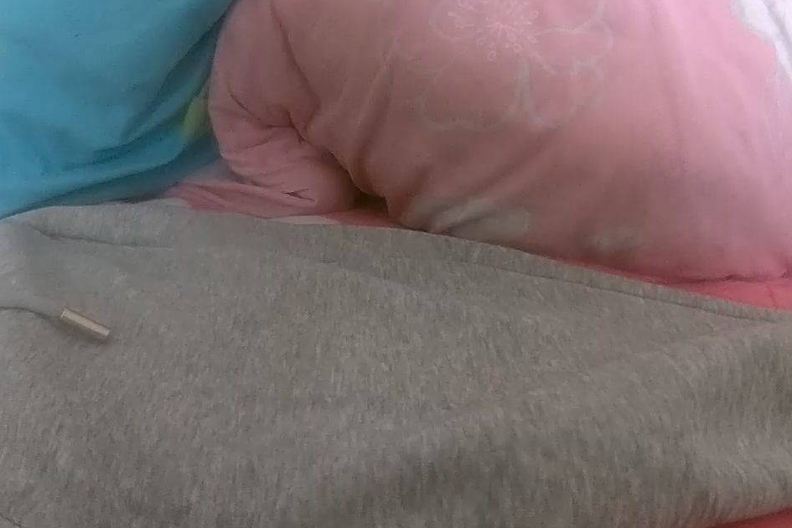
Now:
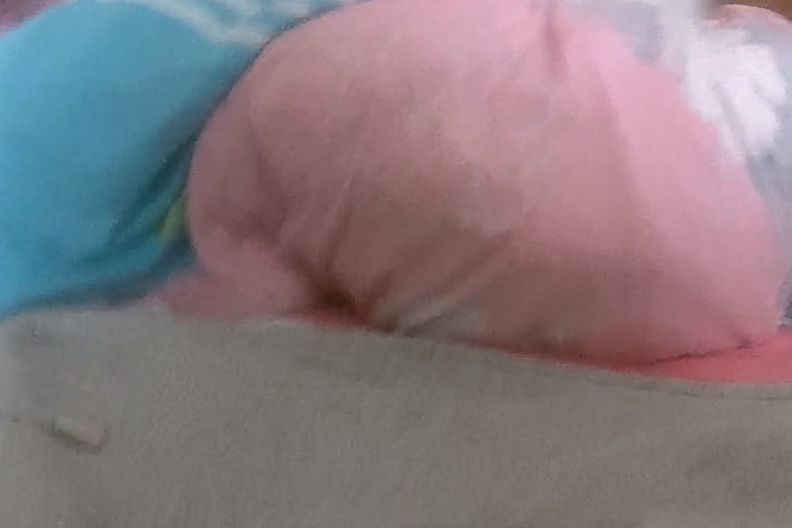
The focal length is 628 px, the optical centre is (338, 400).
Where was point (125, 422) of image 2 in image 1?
[136, 316]
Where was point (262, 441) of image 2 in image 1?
[285, 336]
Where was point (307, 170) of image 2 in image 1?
[339, 58]
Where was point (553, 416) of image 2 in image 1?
[598, 325]
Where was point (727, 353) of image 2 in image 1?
[772, 280]
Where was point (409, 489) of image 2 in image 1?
[445, 391]
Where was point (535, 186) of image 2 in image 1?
[583, 85]
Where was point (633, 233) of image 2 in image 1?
[683, 142]
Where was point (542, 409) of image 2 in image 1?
[586, 317]
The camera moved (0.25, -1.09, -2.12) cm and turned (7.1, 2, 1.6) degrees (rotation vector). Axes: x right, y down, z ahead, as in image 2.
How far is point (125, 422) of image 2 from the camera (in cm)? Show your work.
Same point in image 1: (136, 316)
Lens distortion: too large to triangulate
Depth ~ 25.7 cm
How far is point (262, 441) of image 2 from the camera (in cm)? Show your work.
Same point in image 1: (285, 336)
Lens distortion: small
With the camera's turn undone = (285, 336) rotated by (-7.1, -2, -1.6) degrees = (262, 416)
Shift in y = 416 - 441 = -25 px
Pixels from centre = 416 - 400 = 16 px
Depth = (focal length * move down - pixels from centre * move ahead) / shift = (628 * (-1.09) - 16 * (-2.12)) / (-25) = (-684.52 - (-33.92)) / (-25) = -650.6 / (-25) = 26.0 cm
